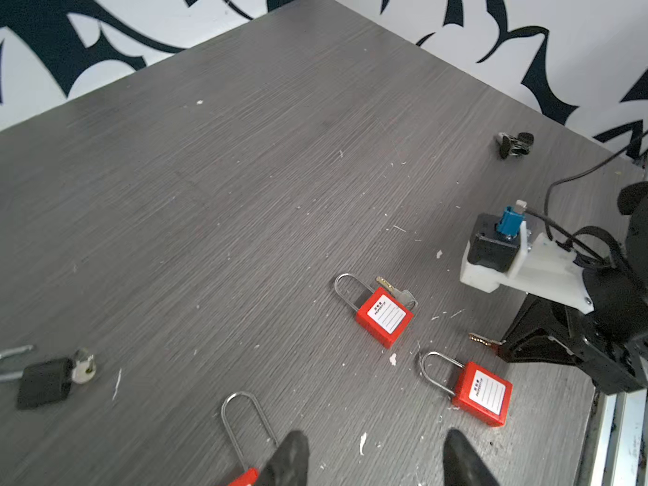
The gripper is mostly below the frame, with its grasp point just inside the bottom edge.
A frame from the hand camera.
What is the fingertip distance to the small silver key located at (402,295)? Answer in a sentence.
The straight-line distance between the gripper tips and the small silver key located at (402,295) is 10.2 inches.
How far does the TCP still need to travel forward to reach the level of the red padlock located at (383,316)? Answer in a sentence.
In the pointing direction, the distance still to close between the jaws and the red padlock located at (383,316) is 7.9 inches.
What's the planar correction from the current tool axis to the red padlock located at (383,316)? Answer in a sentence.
It's 0.6 inches right and 3.6 inches down in the gripper's frame.
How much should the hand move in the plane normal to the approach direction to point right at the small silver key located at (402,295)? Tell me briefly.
Move 1.5 inches right and 3.7 inches down.
